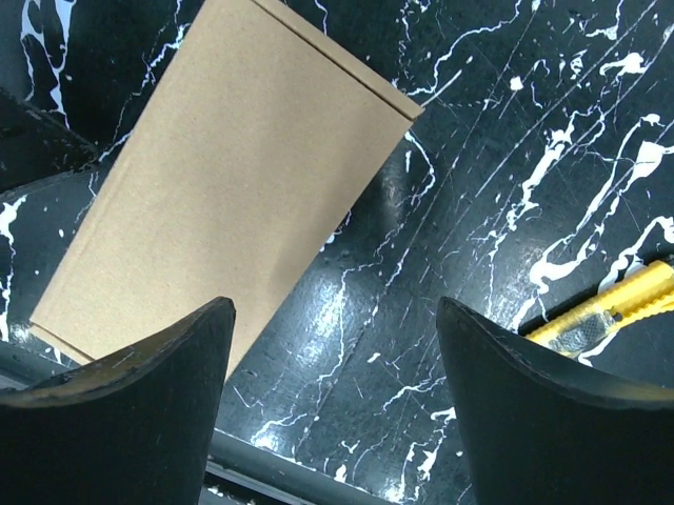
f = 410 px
Q1. Sharing only one half of the picture, right or left, which half would mostly leave out the yellow cutter?
A. right
B. left
A1. B. left

Q2. Which side of the frame, right or left, is free of the yellow cutter?
A. right
B. left
A2. B. left

